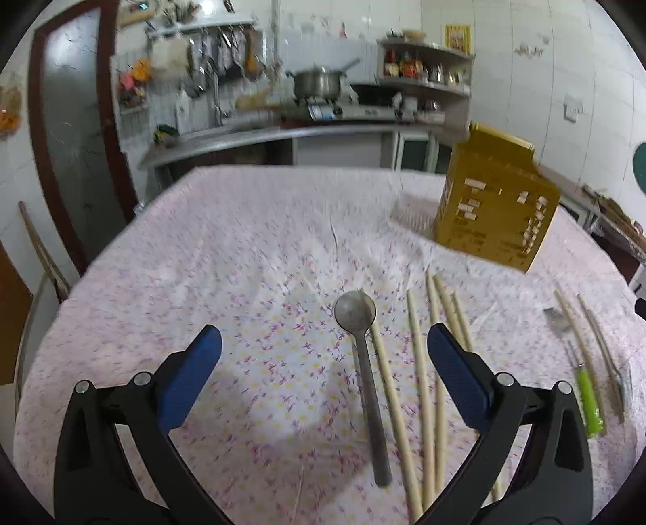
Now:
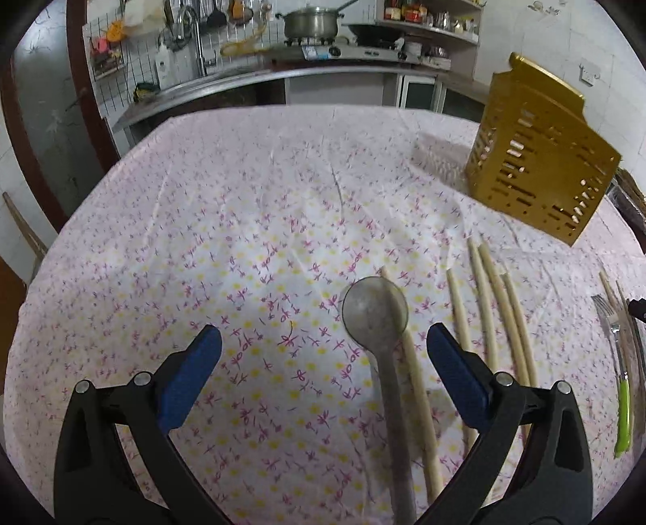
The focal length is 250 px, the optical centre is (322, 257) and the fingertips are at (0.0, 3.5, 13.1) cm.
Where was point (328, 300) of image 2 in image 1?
[325, 306]
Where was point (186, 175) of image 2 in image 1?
[221, 220]
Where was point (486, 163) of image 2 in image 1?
[444, 216]
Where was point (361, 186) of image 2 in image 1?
[350, 236]
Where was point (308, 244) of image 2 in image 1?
[313, 273]
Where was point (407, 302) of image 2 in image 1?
[376, 308]
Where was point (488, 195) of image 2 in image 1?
[447, 238]
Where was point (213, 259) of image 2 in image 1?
[250, 279]
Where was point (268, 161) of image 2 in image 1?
[284, 215]
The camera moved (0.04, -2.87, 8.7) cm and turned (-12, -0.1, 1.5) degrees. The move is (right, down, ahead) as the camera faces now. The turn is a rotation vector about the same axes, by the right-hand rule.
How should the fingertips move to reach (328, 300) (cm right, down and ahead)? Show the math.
In image 1: (325, 306)
Lens distortion: small
Corrected for the turn = (325, 306) rotated by (12, 0.1, -1.5) degrees = (326, 253)
Shift in y = 253 - 300 = -47 px
Pixels from centre = 253 - 257 = -4 px
Depth = (focal length * move down - pixels from centre * move ahead) / shift = (250 * (-2.87) - (-4) * 8.7) / (-47) = (-717.5 - (-34.8)) / (-47) = -682.7 / (-47) = 14.5 cm
Right of the camera = (x - centre x) * depth / focal length = (328 - 322) * 14.5 / 250 = 0.3 cm
Down from the camera = (y - centre y) * depth / focal length = (300 - 257) * 14.5 / 250 = 2.5 cm
From the fingertips = (right, down, depth) - fingertips = (0.3, 2.5, 14.5) - (0.0, 3.5, 13.1) = (0.3, -1.0, 1.4) cm
Would the fingertips close on that exact spot? no
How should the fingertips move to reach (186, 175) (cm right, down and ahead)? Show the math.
In image 1: (221, 220)
Lens distortion: too large to triangulate
Depth by eye ≈ 23.0 cm
Right of the camera ≈ -14.7 cm
Down from the camera ≈ -8.9 cm
From the fingertips = (right, down, depth) - fingertips = (-14.7, -8.9, 23.0) - (0.0, 3.5, 13.1) = (-14.7, -12.4, 9.9) cm
Would the fingertips close on that exact spot? no
